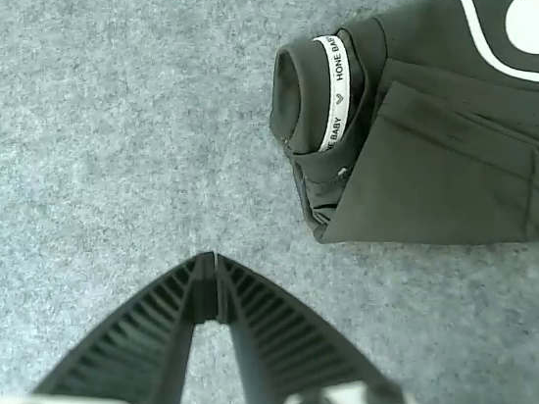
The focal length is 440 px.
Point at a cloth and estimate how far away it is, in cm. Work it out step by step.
Pixel: (442, 157)
Edge pixels: (413, 3), (413, 241)
Apparent span = 241 - 3 = 238 px
Actual span ≈ 12.6 cm
Depth = focal length × actual span / apparent span = 440 × 12.6 / 238 = 23.3 cm
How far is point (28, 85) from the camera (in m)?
0.275
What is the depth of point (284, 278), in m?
0.254
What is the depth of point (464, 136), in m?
0.223
